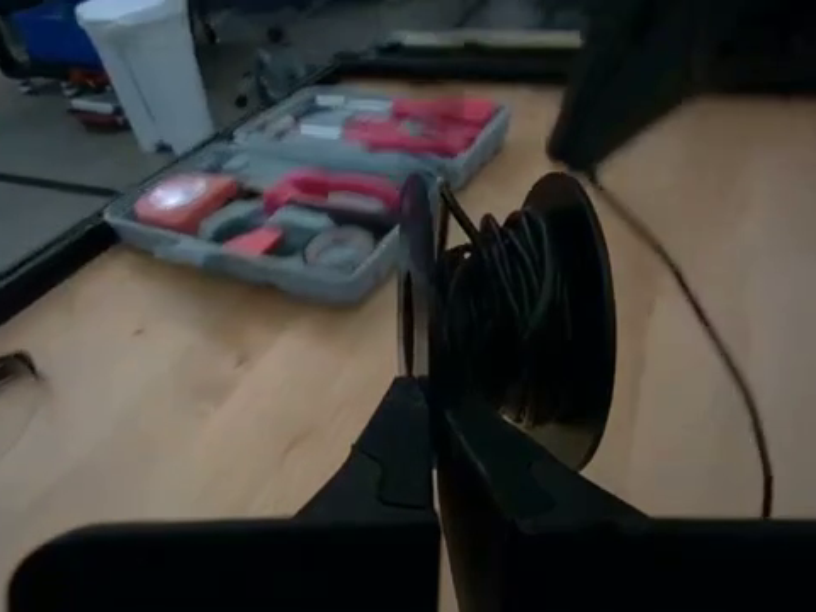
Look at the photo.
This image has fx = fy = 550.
Question: Please estimate how far the tool case located at (305, 126) lies ahead of the gripper tips along its pointing axis. Give it in centimeters. Number only.
Answer: 38.3

Question: For the tool to point directly at the tool case located at (305, 126), does it move up or down in the camera picture?
Answer: up

Question: Quick one: lateral offset from the jaws to the tool case located at (305, 126), in centimeters?
Answer: 7.8 to the left

